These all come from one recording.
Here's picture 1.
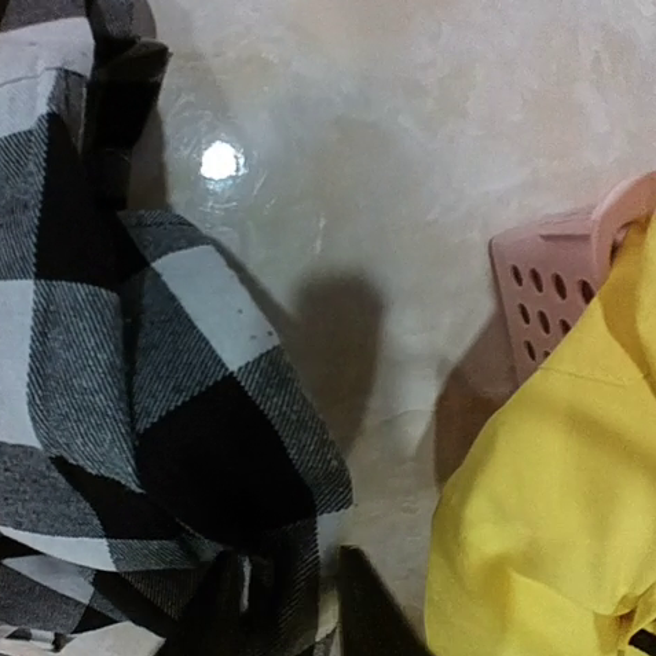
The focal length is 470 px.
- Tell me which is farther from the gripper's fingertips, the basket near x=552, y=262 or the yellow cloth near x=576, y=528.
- the basket
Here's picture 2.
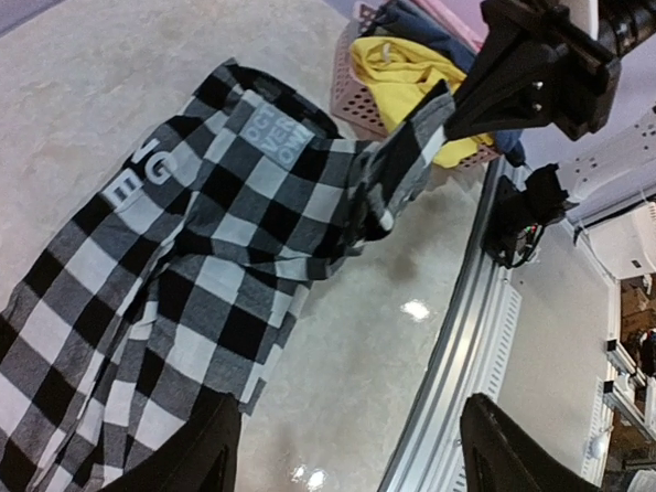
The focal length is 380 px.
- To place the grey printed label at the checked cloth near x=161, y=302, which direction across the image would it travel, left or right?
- left
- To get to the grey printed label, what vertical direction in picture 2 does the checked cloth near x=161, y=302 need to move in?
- up
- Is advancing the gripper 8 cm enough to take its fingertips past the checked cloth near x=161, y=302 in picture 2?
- no
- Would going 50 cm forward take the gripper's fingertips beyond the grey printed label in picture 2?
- yes
